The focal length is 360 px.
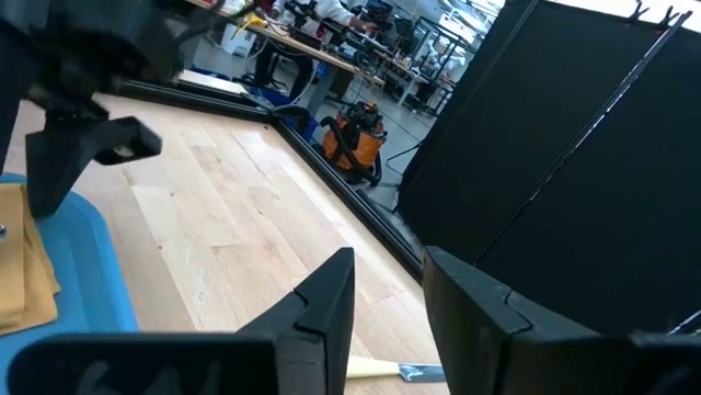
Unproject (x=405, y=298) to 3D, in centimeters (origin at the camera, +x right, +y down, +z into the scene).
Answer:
(6.7, 12.4, 44.2)

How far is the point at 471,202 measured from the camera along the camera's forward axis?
2274 millimetres

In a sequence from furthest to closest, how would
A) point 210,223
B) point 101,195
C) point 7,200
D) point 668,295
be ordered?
point 668,295 > point 210,223 > point 101,195 > point 7,200

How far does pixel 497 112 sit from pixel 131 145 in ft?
7.57

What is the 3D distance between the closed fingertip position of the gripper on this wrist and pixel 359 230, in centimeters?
41.7

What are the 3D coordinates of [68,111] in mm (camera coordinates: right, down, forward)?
(-191, -59, 237)

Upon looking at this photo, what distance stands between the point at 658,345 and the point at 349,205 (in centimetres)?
53.3

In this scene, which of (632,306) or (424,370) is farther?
(632,306)

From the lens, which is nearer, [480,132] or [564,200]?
[564,200]

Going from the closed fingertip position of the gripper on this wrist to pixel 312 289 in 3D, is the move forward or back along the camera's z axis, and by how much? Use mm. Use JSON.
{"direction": "back", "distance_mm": 34}

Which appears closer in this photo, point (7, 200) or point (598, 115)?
point (7, 200)

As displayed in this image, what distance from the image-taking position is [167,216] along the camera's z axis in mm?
350

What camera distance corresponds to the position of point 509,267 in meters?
1.97

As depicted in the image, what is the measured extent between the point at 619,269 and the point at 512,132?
0.93m

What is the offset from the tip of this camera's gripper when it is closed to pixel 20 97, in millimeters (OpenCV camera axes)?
(-192, -75, 84)

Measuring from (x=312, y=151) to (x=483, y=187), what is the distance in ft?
5.92

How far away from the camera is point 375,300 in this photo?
40.9cm

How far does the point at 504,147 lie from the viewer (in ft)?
7.03

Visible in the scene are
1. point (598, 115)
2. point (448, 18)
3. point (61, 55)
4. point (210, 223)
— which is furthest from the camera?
point (448, 18)

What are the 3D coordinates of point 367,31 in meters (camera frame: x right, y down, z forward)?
(0.154, -1.674, 3.523)

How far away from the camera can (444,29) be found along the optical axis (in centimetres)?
468.2

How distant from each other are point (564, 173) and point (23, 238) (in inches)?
81.28

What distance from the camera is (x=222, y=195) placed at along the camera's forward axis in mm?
424

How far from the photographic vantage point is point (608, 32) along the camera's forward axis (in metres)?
1.77

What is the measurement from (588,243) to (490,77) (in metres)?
1.25

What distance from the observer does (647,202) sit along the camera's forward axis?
1.53 m

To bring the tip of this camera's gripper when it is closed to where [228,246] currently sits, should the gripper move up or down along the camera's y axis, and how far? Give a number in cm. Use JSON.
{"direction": "down", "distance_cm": 2.9}
